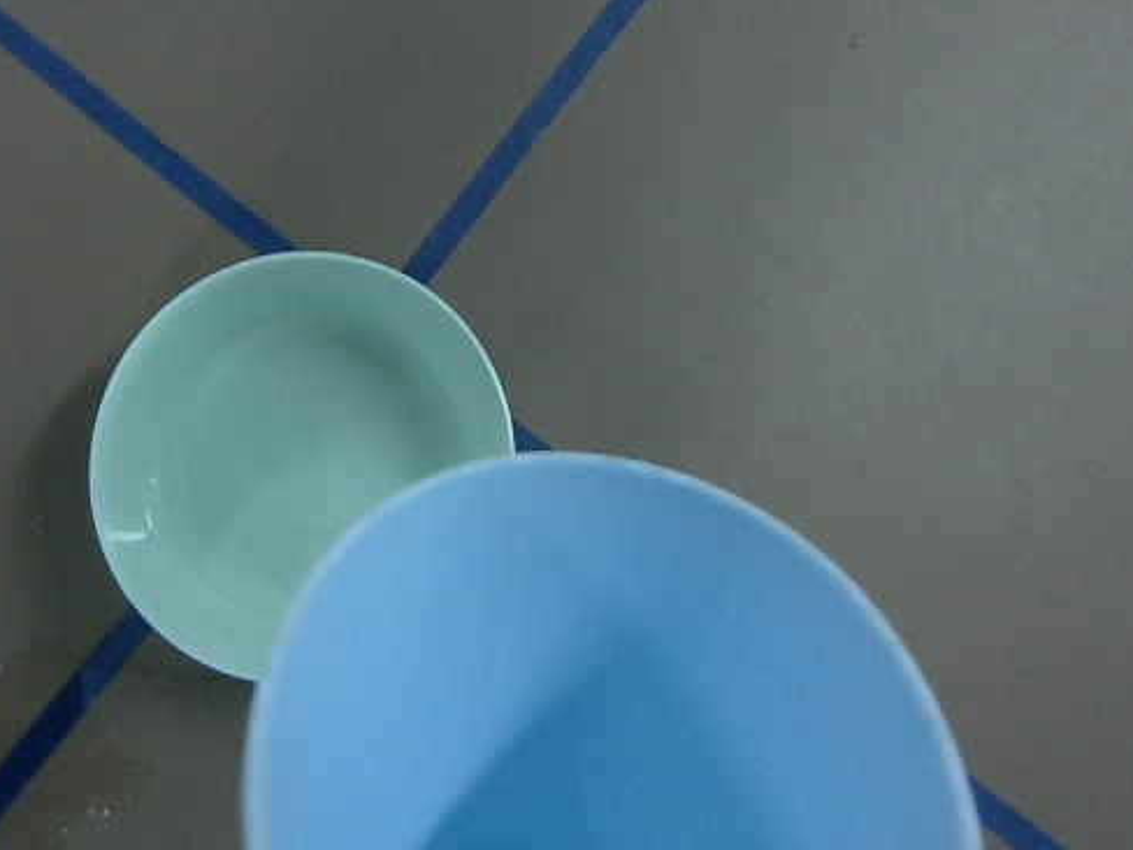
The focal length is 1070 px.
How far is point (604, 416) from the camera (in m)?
0.36
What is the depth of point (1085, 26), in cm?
39.3
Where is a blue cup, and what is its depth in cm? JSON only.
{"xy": [553, 651], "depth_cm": 15.9}
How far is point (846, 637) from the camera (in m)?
0.15
